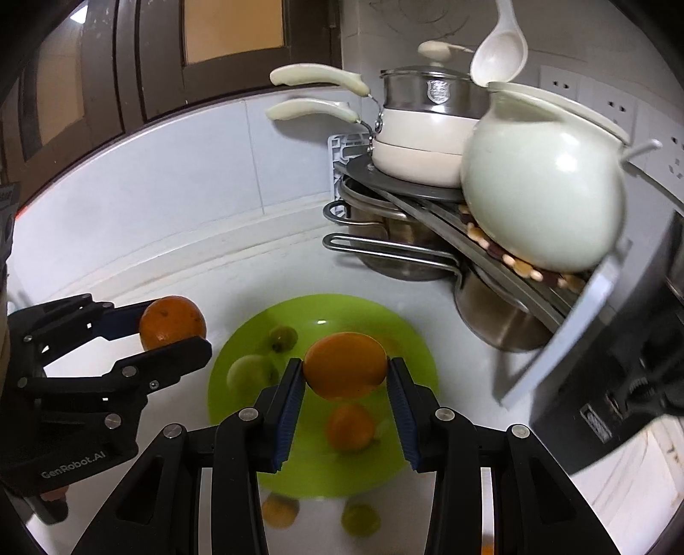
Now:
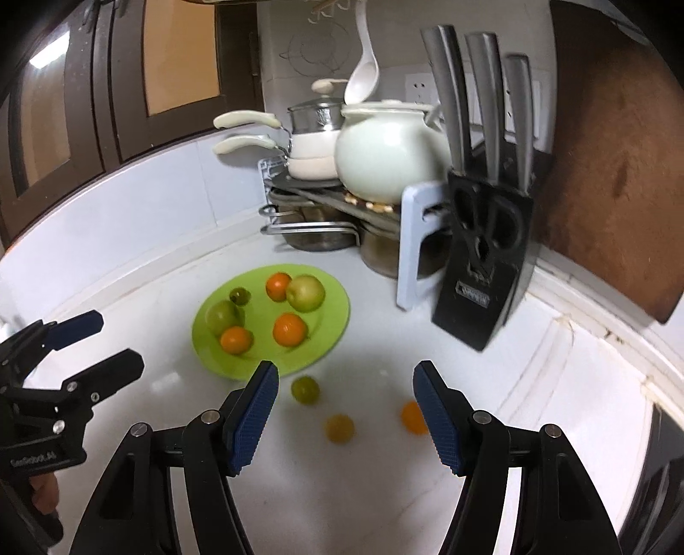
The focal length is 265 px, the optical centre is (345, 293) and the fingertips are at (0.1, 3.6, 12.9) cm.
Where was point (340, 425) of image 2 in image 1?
out of view
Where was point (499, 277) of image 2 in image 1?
[634, 420]
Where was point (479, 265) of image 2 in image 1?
[623, 400]
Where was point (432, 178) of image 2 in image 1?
[610, 249]
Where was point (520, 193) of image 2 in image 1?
out of view
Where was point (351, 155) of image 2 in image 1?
[497, 168]
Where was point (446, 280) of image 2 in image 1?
[569, 391]
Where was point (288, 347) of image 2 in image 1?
[343, 452]
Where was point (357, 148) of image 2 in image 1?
[510, 161]
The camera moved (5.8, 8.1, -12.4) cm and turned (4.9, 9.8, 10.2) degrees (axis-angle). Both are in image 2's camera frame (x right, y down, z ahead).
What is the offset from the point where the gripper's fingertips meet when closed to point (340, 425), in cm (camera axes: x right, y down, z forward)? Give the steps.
Match in image 1: out of view, so can't triangulate
Estimated depth: about 21.5 cm
Right of the camera: about -0.5 cm
Down from the camera: about 11.8 cm
From the fingertips = (right, down, depth) - fingertips = (-0.5, 11.8, 21.5) - (0.1, 3.6, 12.9) = (-0.6, 8.2, 8.6) cm
Between the fingers? no
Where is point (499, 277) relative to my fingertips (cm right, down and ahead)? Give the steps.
Match in image 1: (634, 420)
Lens distortion: too large to triangulate
Estimated depth: about 23.8 cm
Right of the camera: about 15.7 cm
Down from the camera: about -1.7 cm
From the fingertips = (right, down, depth) - fingertips = (15.7, -1.7, 23.8) - (0.1, 3.6, 12.9) = (15.6, -5.3, 10.9) cm
Between the fingers? no
